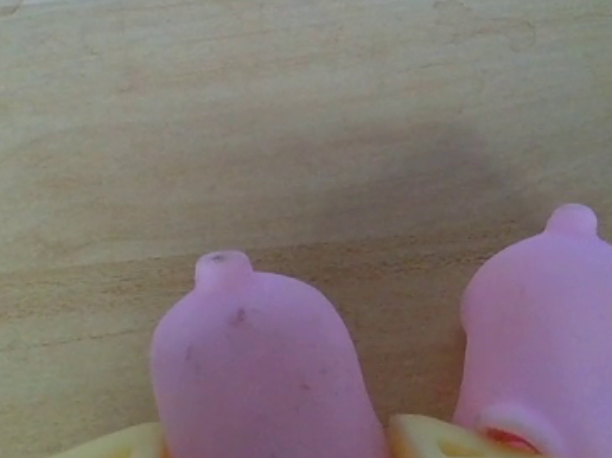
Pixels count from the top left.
Input: In this picture, how far from the camera is the shelf seen at (64,41)? Give it in inches. A rough figure will do. Write numbers in words.
Output: Six inches.
Input: In this image, which is closer: the surface at (439,384) or the surface at (407,440)?
Output: The surface at (407,440).
Input: Kindly provide the distance between the shelf seen at (64,41) and the surface at (31,130). Give it in inches. A rough figure will do. Write numbers in words.
Output: One inch.
